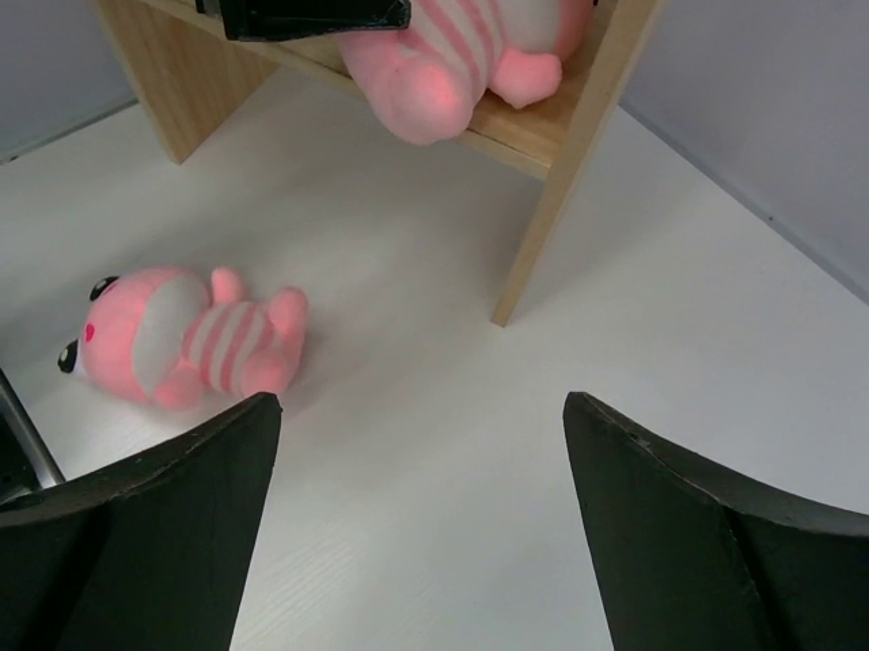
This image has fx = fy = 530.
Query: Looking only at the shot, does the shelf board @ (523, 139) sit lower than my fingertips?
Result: no
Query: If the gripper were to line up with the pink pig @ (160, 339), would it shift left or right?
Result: left
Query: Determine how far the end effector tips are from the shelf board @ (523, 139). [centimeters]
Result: 23.6
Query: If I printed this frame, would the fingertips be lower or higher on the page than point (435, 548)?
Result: higher
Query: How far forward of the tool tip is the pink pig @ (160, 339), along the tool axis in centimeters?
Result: 17.3
